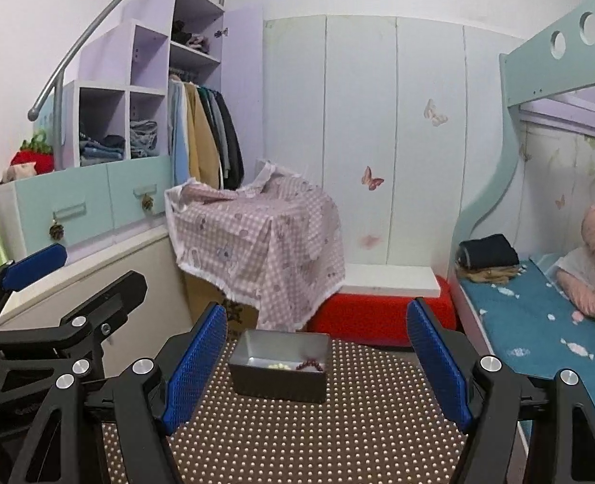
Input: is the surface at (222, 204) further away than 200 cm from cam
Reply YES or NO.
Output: NO
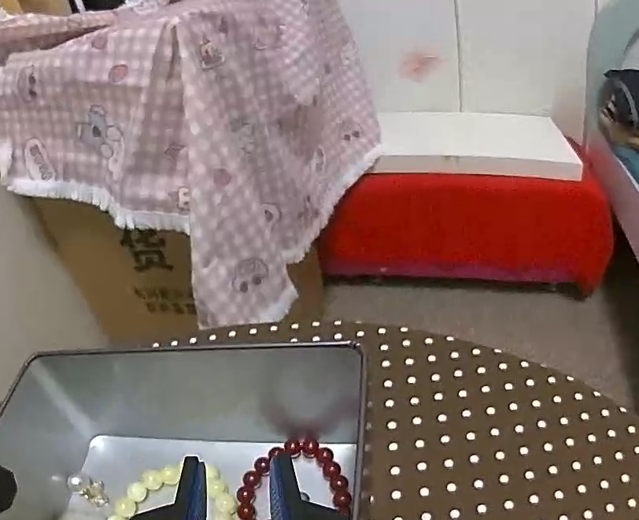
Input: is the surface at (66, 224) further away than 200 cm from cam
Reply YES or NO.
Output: NO
